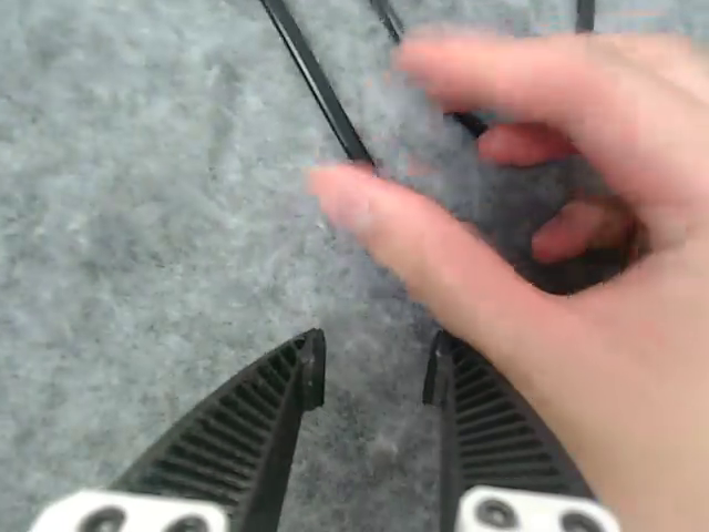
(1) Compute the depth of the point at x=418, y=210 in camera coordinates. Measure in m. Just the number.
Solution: 0.104
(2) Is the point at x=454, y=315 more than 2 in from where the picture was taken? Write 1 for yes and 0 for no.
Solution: 1
